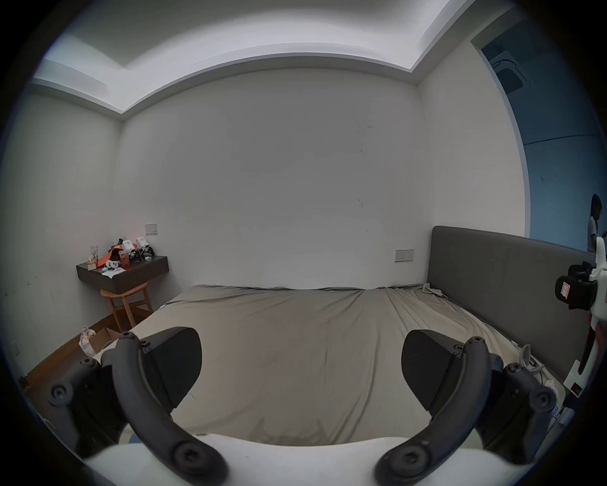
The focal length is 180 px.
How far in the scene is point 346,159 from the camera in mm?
1182

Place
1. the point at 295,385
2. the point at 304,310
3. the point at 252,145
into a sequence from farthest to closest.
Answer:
the point at 252,145, the point at 304,310, the point at 295,385

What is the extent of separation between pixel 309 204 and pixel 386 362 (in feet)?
3.423

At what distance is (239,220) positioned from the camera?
4.113 ft

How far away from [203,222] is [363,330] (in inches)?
51.44

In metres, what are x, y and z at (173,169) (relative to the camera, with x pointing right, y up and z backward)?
(-1.107, 0.627, -1.182)

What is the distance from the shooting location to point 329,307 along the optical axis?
104.5cm

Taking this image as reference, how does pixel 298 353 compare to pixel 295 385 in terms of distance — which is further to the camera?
pixel 298 353

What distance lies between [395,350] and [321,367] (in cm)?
32.8

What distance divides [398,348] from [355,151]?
1.252m

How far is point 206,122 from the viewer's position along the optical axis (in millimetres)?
1124

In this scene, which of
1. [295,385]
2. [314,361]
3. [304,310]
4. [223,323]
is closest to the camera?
[295,385]

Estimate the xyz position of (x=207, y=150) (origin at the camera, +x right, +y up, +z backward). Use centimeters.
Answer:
(-75.2, 73.0, -116.5)

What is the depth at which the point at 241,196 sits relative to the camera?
4.022 ft

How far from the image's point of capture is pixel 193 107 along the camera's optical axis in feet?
3.582

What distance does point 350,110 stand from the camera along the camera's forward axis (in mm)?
1116

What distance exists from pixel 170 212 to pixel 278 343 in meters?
1.338

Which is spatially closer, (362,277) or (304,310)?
(304,310)

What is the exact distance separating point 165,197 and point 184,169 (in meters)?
0.300

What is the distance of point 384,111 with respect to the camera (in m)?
1.108

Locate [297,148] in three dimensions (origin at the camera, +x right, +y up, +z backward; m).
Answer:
(-0.043, 0.682, -1.171)

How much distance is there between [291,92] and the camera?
1092 millimetres

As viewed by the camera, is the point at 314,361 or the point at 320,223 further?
the point at 320,223
